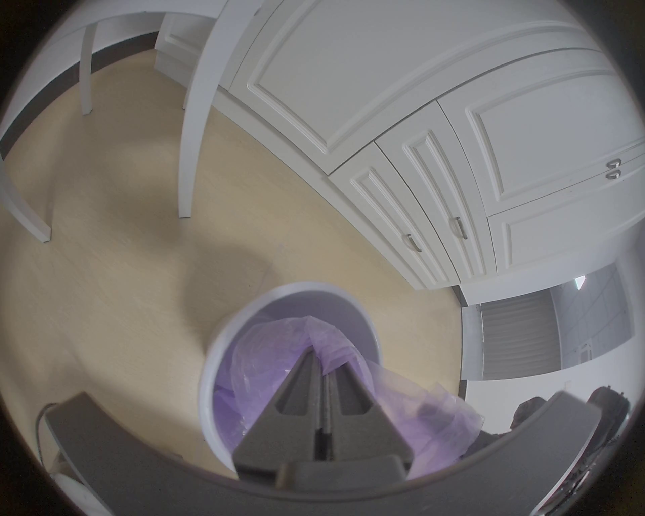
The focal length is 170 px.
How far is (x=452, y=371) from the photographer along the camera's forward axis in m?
1.22

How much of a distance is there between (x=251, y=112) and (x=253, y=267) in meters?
0.45

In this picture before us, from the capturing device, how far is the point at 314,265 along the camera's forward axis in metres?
0.50

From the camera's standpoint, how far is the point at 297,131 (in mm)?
417

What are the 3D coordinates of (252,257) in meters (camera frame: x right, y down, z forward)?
(-0.161, -0.003, 0.389)

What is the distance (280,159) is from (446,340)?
1.72 metres

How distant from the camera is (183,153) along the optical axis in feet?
0.54

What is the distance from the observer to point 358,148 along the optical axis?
1.357 ft

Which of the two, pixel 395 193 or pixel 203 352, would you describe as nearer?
pixel 203 352

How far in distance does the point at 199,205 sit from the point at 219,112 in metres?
0.36

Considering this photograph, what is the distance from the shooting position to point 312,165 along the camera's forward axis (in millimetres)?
511

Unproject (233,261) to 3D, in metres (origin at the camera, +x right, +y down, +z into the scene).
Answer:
(-0.194, 0.006, 0.357)

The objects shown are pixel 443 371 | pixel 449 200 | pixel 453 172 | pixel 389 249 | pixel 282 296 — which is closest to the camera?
pixel 282 296

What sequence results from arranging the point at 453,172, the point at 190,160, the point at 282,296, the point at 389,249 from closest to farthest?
1. the point at 282,296
2. the point at 190,160
3. the point at 453,172
4. the point at 389,249

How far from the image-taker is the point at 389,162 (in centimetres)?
41.8

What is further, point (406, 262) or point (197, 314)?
point (406, 262)

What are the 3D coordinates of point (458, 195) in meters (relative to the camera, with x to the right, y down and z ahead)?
(0.400, -0.186, 0.410)

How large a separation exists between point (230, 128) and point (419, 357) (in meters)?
1.31

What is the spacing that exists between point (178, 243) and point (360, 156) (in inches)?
19.23

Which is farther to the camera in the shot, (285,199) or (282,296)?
(285,199)

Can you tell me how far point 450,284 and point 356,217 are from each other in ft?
2.00

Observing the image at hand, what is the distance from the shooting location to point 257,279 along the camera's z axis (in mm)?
384

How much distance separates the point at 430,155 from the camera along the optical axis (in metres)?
0.36
